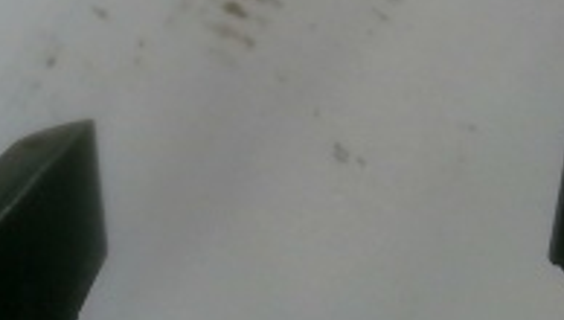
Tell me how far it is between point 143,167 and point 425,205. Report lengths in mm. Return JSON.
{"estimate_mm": 128}

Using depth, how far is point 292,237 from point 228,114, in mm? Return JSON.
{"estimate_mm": 62}

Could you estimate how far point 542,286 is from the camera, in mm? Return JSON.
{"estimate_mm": 291}

